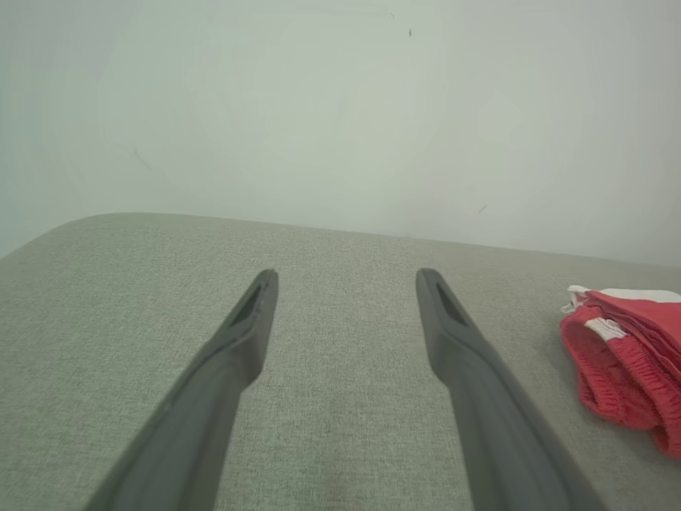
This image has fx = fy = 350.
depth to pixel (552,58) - 0.509 meters
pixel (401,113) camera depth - 0.542 meters
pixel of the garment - (662,369)
